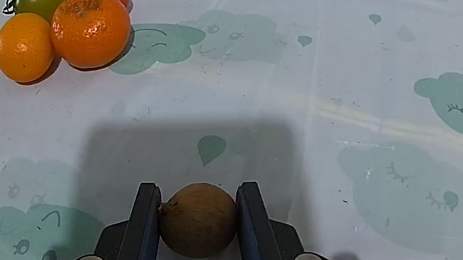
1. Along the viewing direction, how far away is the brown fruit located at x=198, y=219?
4.2 inches.
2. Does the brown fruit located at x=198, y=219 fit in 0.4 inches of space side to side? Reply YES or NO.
NO.
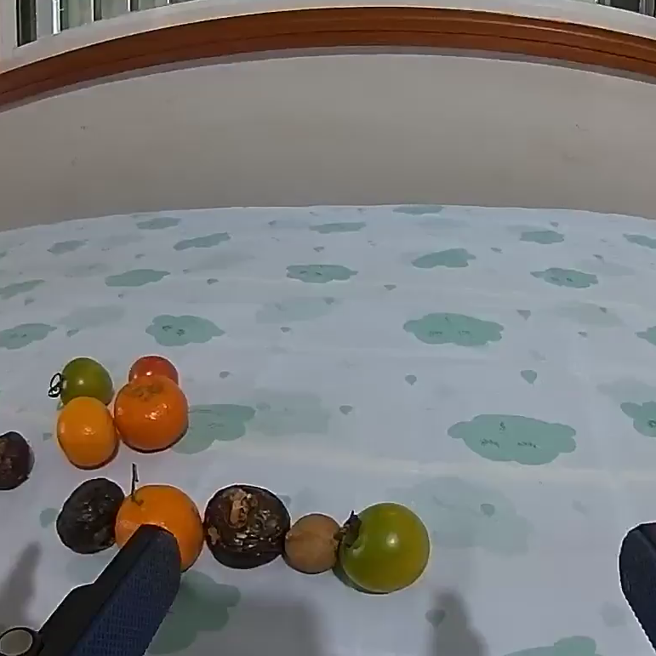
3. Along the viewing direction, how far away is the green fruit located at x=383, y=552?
7.5 inches.
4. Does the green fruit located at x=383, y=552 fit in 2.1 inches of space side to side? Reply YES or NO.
YES.
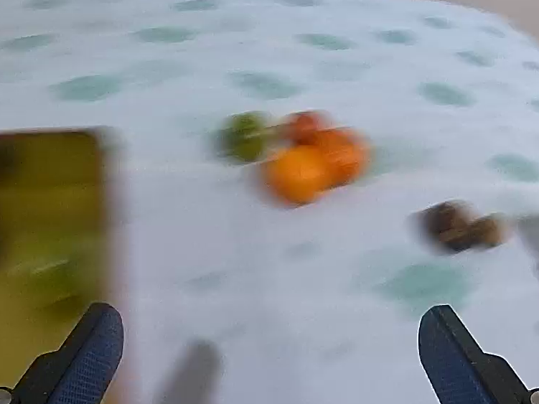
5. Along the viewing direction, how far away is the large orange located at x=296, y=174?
11.2 inches.
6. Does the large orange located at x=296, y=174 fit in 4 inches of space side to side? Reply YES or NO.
YES.
